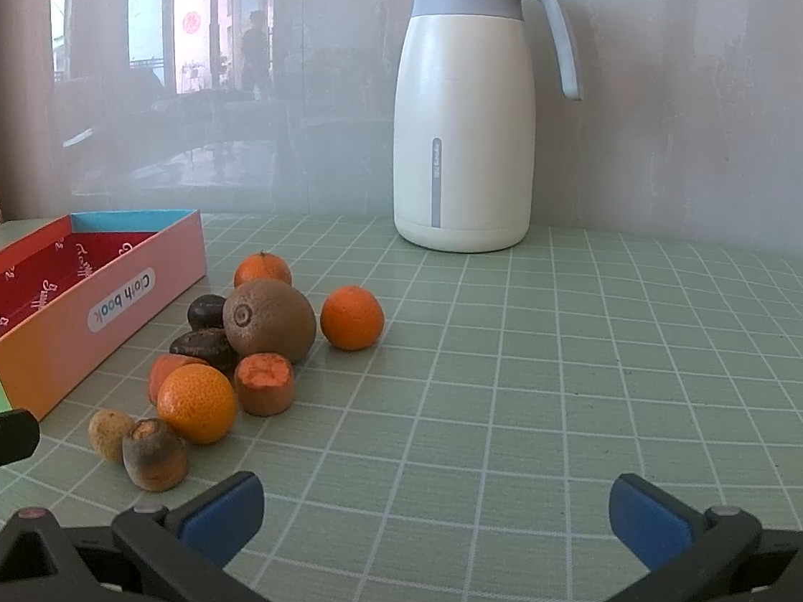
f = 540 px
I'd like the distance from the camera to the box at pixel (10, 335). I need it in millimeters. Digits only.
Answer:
218
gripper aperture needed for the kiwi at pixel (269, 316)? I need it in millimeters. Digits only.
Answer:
52
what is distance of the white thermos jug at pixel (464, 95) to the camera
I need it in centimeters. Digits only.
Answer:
40.3
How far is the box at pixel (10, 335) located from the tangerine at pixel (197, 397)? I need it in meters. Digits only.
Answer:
0.122
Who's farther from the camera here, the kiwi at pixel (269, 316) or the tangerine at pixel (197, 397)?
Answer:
kiwi
